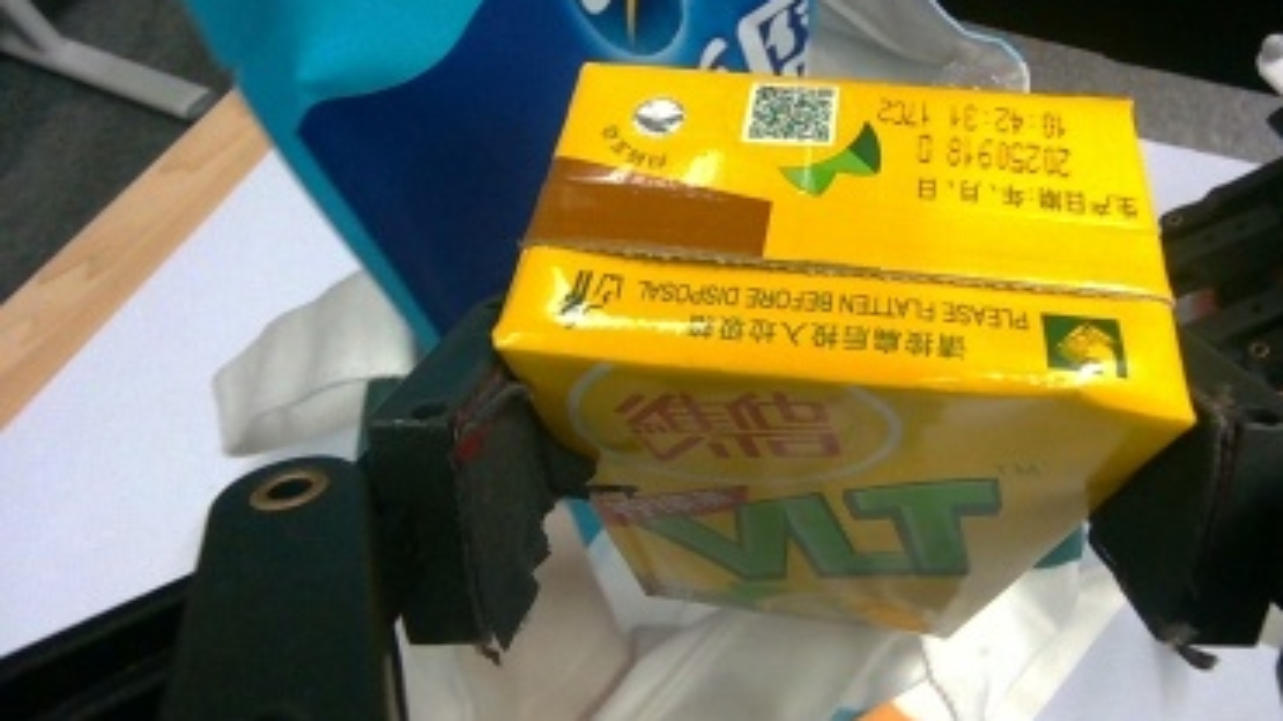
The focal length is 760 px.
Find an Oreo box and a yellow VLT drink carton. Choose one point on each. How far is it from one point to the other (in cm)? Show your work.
Oreo box: pixel (407, 15), depth ≈ 11.0 cm
Yellow VLT drink carton: pixel (833, 327), depth ≈ 7.5 cm
Gap across the image ≈ 7.3 cm
Depth gap = 11.0 - 7.5 = 3.5 cm
Distance = √(gap across the image² + depth gap²) = √(7.3² + 3.5²) = 8.1 cm
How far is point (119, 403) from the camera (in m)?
0.313
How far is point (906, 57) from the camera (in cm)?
27.6
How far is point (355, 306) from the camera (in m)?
0.152
